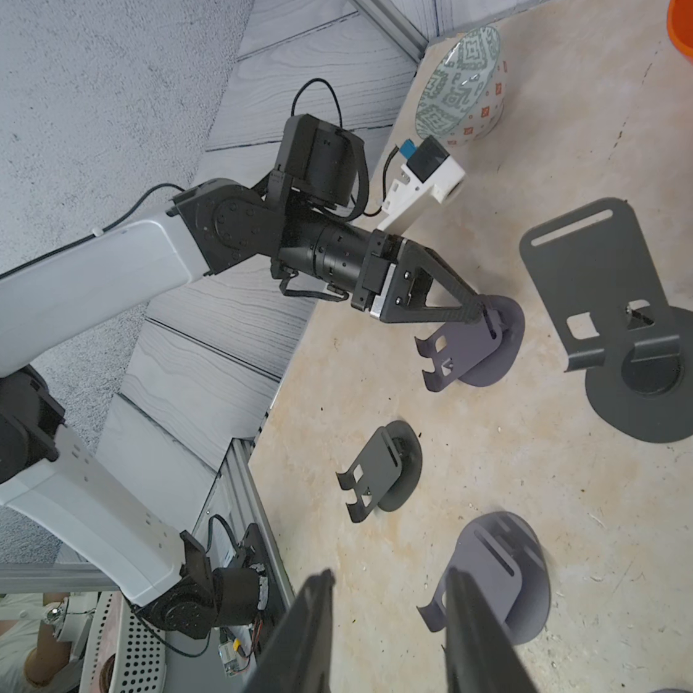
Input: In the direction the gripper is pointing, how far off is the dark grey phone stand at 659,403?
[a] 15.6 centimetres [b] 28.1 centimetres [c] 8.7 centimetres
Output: a
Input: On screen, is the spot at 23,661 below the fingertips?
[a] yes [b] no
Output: a
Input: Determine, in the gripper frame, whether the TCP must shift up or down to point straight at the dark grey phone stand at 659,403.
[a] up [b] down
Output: b
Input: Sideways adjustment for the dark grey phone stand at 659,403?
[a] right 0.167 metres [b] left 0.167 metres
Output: a
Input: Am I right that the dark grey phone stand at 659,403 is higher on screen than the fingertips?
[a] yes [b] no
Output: a
